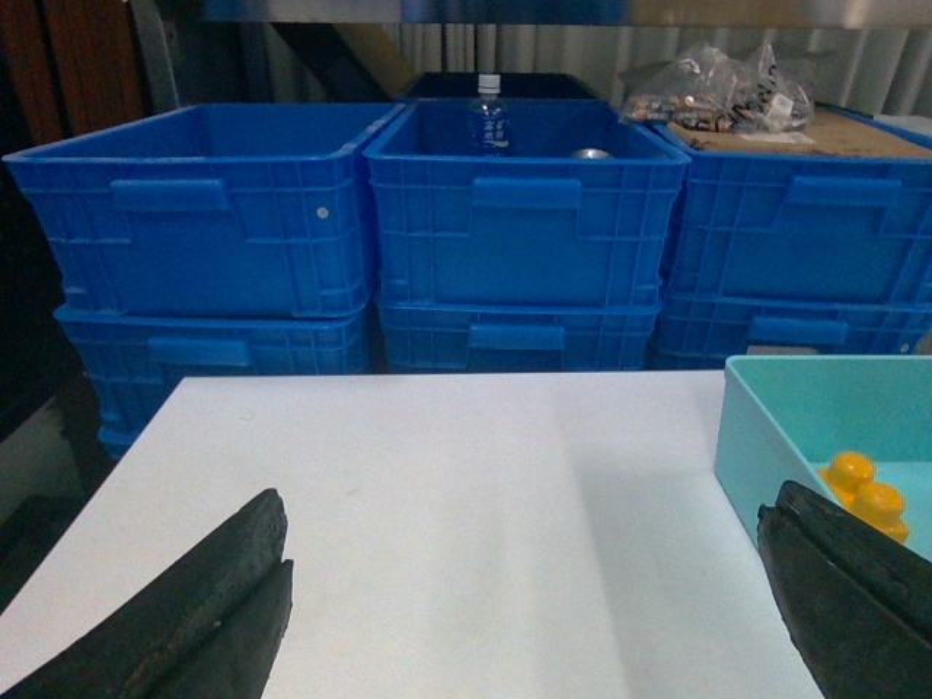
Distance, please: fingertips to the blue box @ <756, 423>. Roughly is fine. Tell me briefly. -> Around 34 cm to the blue box @ <756, 423>.
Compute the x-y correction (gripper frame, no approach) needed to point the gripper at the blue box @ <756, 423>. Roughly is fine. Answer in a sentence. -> It's 18 cm to the right and 16 cm down in the gripper's frame.
